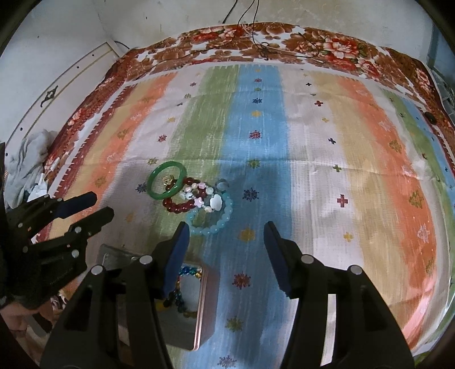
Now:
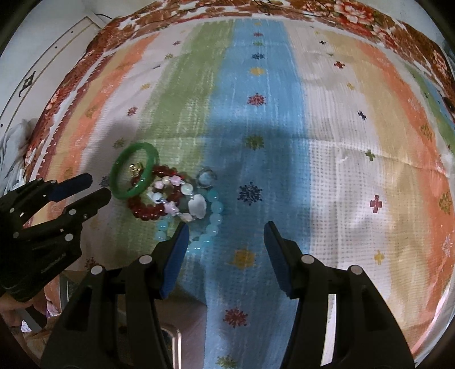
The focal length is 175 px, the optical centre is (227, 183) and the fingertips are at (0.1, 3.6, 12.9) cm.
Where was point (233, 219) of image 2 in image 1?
[239, 210]
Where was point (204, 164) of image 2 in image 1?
[219, 177]
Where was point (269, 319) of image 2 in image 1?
[267, 280]
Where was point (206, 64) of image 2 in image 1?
[219, 106]
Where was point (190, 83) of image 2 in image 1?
[207, 121]
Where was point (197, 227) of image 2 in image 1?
[215, 216]
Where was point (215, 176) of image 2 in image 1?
[228, 184]
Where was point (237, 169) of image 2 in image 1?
[242, 180]
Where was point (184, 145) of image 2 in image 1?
[206, 164]
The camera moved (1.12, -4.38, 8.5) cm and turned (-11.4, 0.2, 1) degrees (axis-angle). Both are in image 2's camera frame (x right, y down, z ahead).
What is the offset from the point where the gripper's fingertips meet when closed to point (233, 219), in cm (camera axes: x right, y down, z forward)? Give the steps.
Same point in image 1: (239, 210)
Lens distortion: small
Corrected for the turn = (239, 210) rotated by (11.4, -0.2, -1) degrees = (238, 175)
Disparity in y = 175 - 219 = -44 px
Pixels from centre = 175 - 183 = -8 px
Depth = (focal length * move down - pixels from centre * move ahead) / disparity = (175 * (-4.38) - (-8) * 8.5) / (-44) = (-766.5 - (-68)) / (-44) = -698.5 / (-44) = 15.9 cm
Right of the camera = (x - centre x) * depth / focal length = (233 - 227) * 15.9 / 175 = 0.5 cm
Down from the camera = (y - centre y) * depth / focal length = (219 - 183) * 15.9 / 175 = 3.3 cm
From the fingertips = (right, down, depth) - fingertips = (0.5, 3.3, 15.9) - (0.1, 3.6, 12.9) = (0.4, -0.3, 3.0) cm
Between the fingers? no
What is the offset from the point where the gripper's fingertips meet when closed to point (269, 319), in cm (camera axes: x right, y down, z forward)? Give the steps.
Same point in image 1: (267, 280)
Lens distortion: too large to triangulate
Depth by eye: about 11.6 cm
Right of the camera: about 3.7 cm
Down from the camera: about 12.0 cm
From the fingertips = (right, down, depth) - fingertips = (3.7, 12.0, 11.6) - (0.1, 3.6, 12.9) = (3.6, 8.4, -1.3) cm
Between the fingers? no
